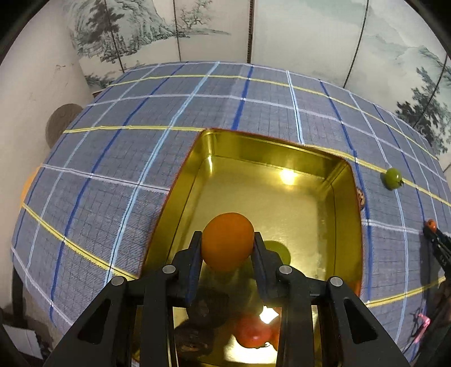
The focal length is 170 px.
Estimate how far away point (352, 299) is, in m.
0.049
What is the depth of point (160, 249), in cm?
13.8
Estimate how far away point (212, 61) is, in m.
0.427
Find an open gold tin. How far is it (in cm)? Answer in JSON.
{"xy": [347, 214], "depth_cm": 15.3}
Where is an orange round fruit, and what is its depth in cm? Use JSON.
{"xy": [227, 240], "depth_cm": 10.2}
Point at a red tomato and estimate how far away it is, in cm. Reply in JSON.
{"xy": [254, 330], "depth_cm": 10.5}
